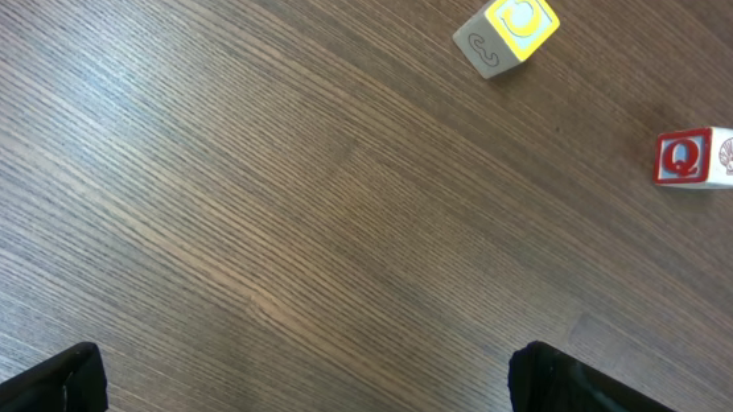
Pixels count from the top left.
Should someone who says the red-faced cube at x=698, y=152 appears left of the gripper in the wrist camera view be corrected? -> Yes.
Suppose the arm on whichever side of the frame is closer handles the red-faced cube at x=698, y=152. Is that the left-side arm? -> No.
